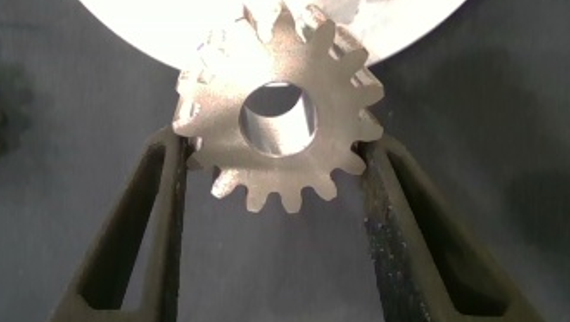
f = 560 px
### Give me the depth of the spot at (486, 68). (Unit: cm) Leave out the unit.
17.2

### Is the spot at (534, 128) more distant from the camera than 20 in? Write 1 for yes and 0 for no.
0

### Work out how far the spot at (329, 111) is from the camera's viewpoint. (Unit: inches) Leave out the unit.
4.4

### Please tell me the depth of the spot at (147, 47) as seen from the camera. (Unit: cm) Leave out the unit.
16.1

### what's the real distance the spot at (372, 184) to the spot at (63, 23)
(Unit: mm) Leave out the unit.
108

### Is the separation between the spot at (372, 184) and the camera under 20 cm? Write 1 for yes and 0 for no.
1

